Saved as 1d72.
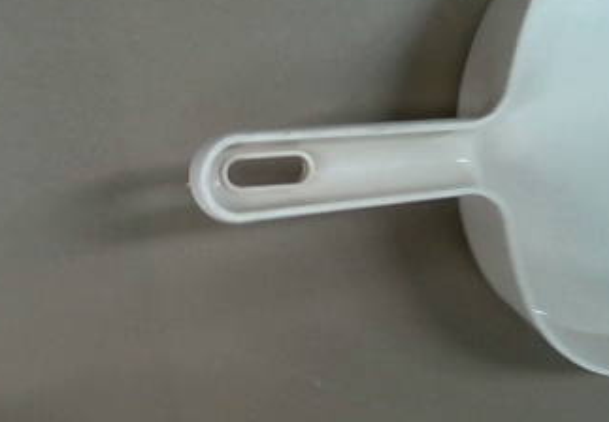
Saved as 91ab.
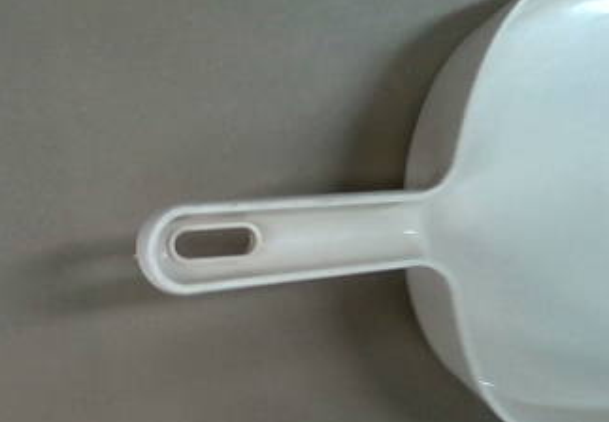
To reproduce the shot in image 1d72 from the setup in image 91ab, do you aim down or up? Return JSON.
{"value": "down"}
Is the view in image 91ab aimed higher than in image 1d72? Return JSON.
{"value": "yes"}
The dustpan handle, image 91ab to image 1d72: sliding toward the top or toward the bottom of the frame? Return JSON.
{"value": "toward the top"}
